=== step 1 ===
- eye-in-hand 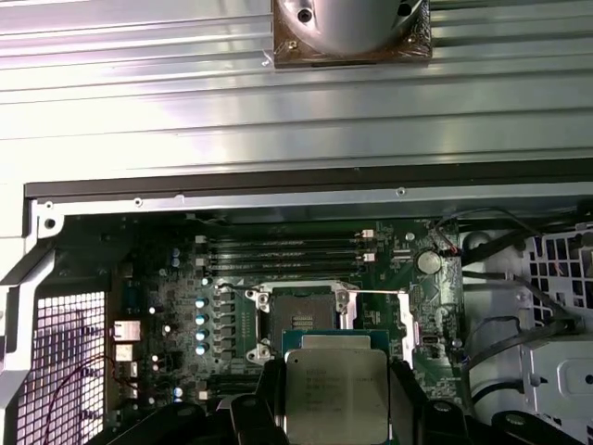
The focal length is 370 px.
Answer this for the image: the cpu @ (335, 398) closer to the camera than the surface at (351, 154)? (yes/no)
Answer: yes
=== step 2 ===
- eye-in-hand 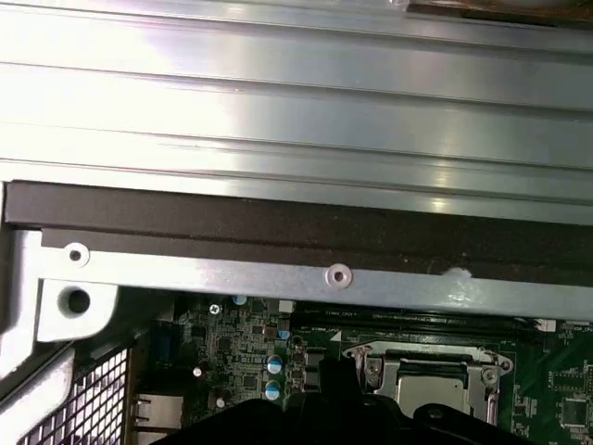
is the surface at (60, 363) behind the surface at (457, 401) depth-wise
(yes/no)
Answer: no
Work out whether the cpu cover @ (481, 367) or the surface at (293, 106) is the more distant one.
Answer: surface at (293, 106)
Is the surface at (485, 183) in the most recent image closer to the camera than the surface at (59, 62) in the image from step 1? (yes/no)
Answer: yes
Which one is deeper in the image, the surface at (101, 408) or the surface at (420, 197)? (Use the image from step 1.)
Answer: surface at (101, 408)
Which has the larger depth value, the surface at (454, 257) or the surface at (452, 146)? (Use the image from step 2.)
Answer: surface at (452, 146)
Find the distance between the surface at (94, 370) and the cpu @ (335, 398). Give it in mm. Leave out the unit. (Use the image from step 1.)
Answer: 235
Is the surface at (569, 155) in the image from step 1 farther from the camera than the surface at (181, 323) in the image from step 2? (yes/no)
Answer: yes
